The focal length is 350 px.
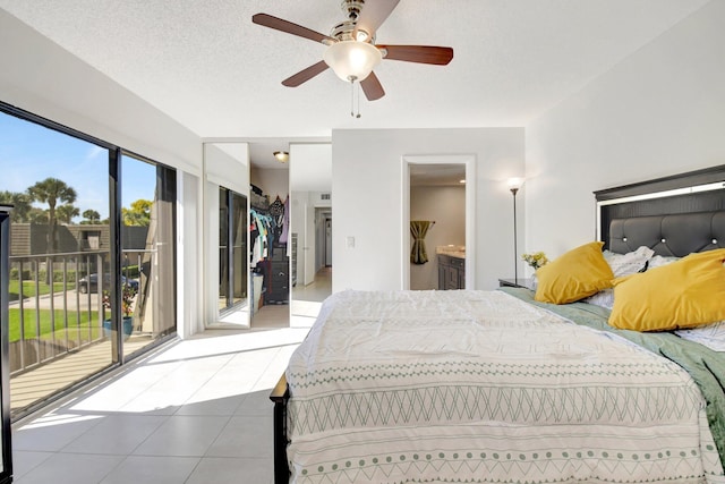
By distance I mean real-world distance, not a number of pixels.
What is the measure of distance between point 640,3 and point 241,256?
448cm

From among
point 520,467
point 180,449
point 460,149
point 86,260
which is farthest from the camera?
point 460,149

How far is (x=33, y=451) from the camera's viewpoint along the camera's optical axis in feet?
6.17

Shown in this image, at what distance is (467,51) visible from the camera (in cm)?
237

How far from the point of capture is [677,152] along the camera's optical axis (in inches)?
80.5

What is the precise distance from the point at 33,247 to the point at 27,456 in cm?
123

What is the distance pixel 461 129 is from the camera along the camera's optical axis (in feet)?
13.1

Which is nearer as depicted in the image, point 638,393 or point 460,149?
point 638,393

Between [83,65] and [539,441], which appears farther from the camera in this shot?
[83,65]

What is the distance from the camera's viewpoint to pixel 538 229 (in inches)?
146

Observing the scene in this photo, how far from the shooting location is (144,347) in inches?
134

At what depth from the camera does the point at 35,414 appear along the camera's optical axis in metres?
2.22

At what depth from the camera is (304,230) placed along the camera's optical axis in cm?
681

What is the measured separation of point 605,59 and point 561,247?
5.19 ft

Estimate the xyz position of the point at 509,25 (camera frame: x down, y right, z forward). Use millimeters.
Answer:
(-1290, 874, 2086)

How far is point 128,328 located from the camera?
3324 mm

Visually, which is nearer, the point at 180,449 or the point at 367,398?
the point at 367,398

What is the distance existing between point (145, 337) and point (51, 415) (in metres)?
1.30

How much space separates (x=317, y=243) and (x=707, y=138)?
23.3 feet

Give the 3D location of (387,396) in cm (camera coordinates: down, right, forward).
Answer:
(50, 8, 115)

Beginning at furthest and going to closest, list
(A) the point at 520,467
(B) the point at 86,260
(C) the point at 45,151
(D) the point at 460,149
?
(D) the point at 460,149
(B) the point at 86,260
(C) the point at 45,151
(A) the point at 520,467

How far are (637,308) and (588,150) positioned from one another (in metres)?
1.81

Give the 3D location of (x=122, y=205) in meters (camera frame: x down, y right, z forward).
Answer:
(-0.32, -2.11, 3.08)
